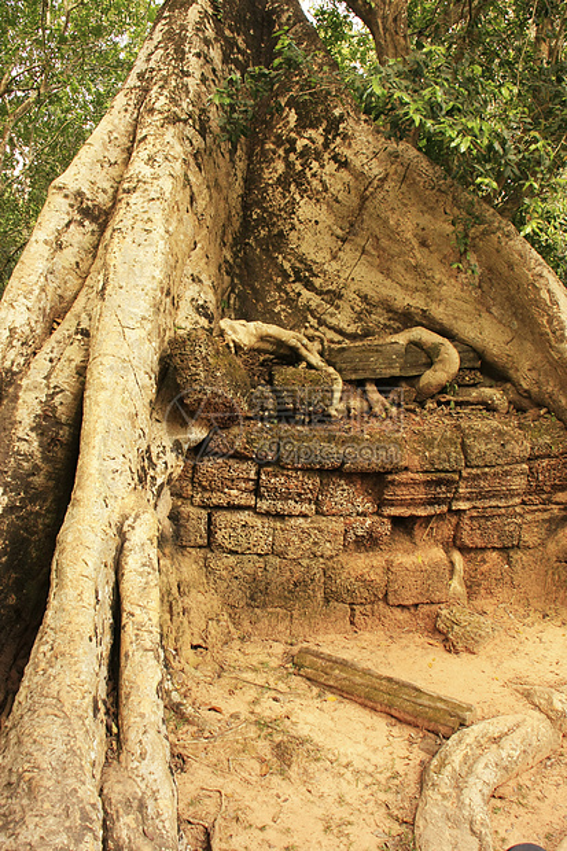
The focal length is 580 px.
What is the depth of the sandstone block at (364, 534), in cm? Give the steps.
Edge pixels: (344, 532), (390, 532)
True size ≈ 28.4 cm
Size in the image = 390 - 344 = 46 px
Distance from the camera = focal length * true size / size in the image = 580 * 28.4 / 46 = 358.1 cm
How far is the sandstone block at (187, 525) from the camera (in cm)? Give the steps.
Edge pixels: (189, 504), (189, 546)
True size ≈ 23.6 cm
Size in the image = 546 - 504 = 42 px
Distance from the camera = focal length * true size / size in the image = 580 * 23.6 / 42 = 325.9 cm
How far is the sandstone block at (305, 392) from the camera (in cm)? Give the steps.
Edge pixels: (272, 388), (332, 388)
True size ≈ 36.0 cm
Size in the image = 332 - 272 = 60 px
Distance from the camera = focal length * true size / size in the image = 580 * 36.0 / 60 = 348.0 cm
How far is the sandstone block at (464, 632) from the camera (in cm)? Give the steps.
Edge pixels: (437, 628), (493, 628)
True size ≈ 33.7 cm
Size in the image = 493 - 437 = 56 px
Distance from the camera = focal length * true size / size in the image = 580 * 33.7 / 56 = 349.0 cm
